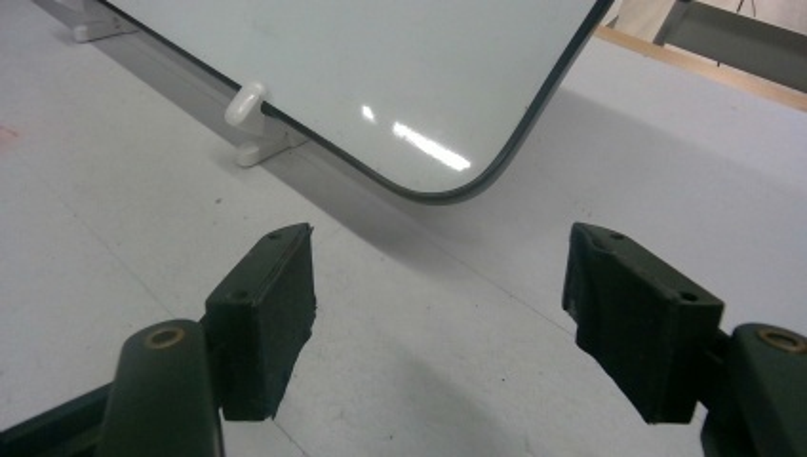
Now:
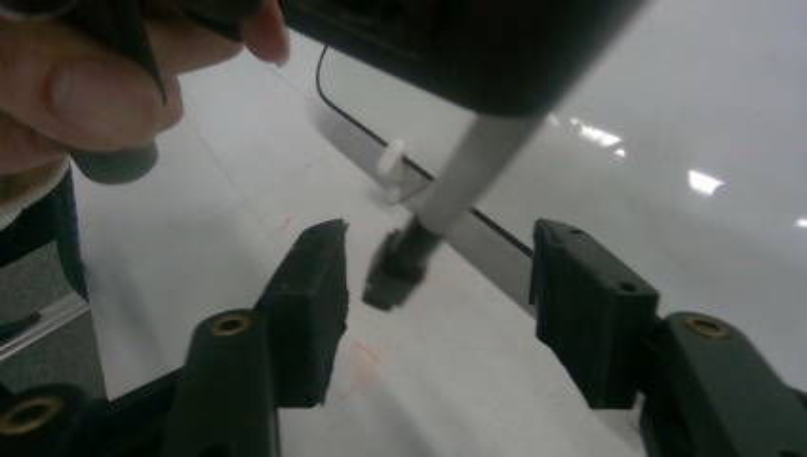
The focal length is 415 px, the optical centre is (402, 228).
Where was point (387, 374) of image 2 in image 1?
[25, 146]
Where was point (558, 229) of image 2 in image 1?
on the gripper
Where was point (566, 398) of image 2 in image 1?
[193, 155]
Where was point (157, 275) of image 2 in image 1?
out of view
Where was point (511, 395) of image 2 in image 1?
[146, 155]
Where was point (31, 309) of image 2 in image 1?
out of view
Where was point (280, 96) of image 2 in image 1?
out of view
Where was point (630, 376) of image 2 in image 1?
on the gripper
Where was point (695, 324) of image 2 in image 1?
on the gripper
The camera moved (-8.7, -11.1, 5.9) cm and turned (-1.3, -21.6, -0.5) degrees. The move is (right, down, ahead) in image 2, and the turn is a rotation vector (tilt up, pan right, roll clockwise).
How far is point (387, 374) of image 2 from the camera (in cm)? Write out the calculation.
In image 1: (25, 146)
Lens distortion: small
Corrected for the turn = (25, 146) rotated by (1.3, 21.6, 0.5) degrees = (245, 152)
Shift in y = 152 - 374 = -222 px
Pixels from centre = 152 - 228 = -76 px
Depth = (focal length × move down - pixels from centre × move ahead) / shift = (415 × (-11.1) - (-76) × 5.9) / (-222) = (-4606.5 - (-448.4)) / (-222) = -4158.1 / (-222) = 18.7 cm
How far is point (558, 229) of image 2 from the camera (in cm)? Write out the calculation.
In image 1: it moves with the camera, so can't triangulate
Depth ≈ 9.6 cm
